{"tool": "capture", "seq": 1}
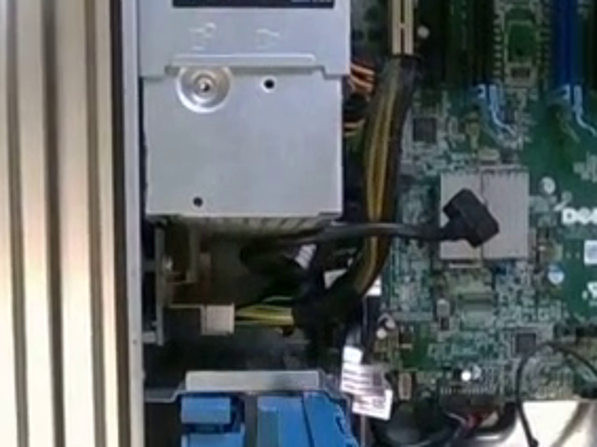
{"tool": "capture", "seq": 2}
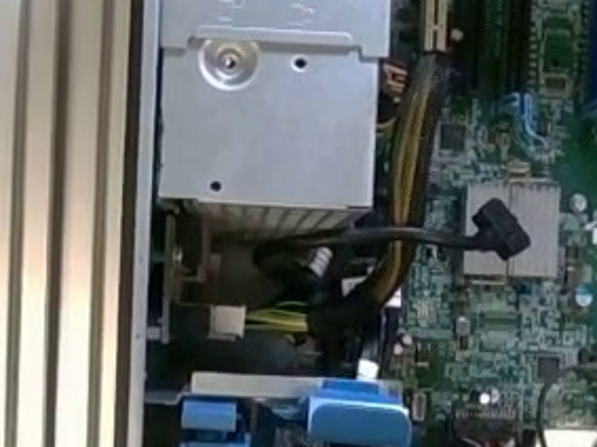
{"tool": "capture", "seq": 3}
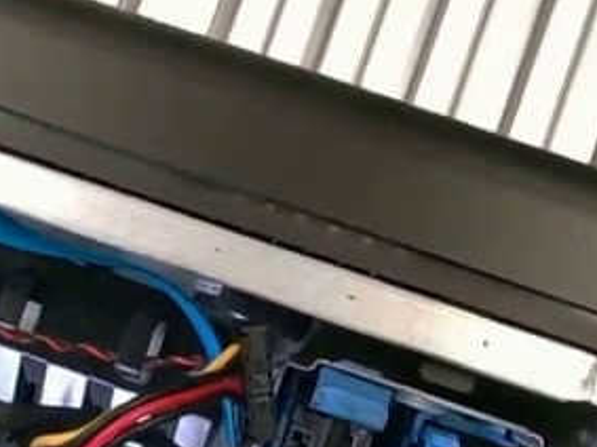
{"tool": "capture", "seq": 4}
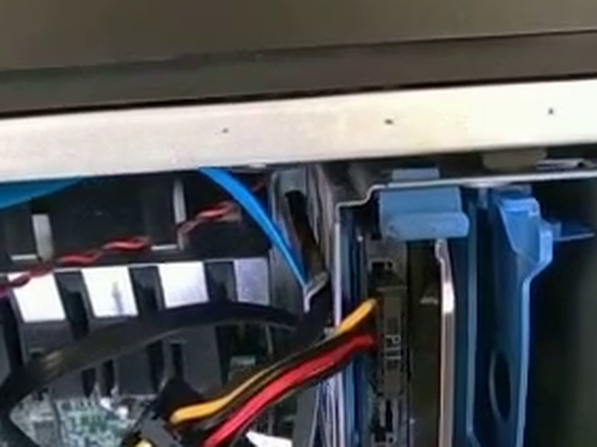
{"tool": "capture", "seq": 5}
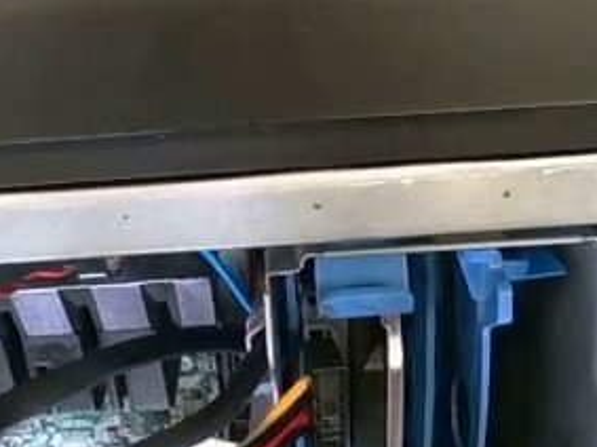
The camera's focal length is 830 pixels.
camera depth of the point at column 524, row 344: 22.9 centimetres.
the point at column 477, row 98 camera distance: 12.0 centimetres.
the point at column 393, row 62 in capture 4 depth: 14.7 centimetres.
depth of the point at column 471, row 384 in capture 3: 17.1 centimetres.
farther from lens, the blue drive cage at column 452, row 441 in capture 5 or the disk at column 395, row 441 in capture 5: The blue drive cage.
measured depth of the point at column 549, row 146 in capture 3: 35.1 centimetres.
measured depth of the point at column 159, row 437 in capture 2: 25.7 centimetres.
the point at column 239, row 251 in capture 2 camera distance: 38.8 centimetres.
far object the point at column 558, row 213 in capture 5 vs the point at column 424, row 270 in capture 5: The point at column 424, row 270 in capture 5.
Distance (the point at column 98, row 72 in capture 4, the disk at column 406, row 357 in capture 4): 8.5 centimetres.
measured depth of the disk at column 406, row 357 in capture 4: 17.8 centimetres.
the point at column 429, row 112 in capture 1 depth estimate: 42.7 centimetres.
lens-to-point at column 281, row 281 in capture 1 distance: 38.5 centimetres.
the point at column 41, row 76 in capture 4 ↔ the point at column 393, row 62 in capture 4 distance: 6.0 centimetres.
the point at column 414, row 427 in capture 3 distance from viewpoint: 20.6 centimetres.
